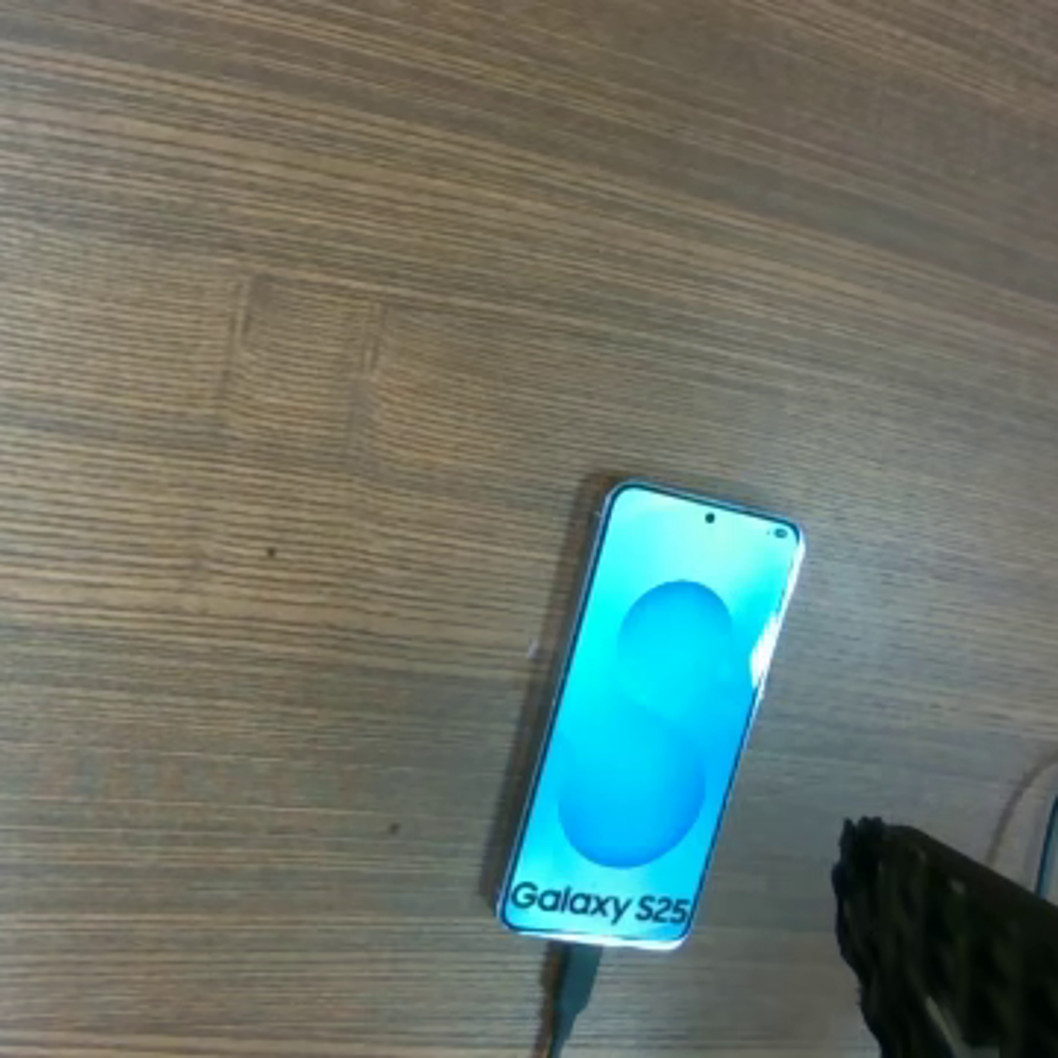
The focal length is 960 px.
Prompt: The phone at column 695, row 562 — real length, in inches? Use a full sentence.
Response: Taking its longest dimension, the phone at column 695, row 562 measures about 5.8 in.

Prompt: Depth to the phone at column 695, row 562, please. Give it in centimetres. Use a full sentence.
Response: From the lens, the phone at column 695, row 562 is about 29.4 cm away.

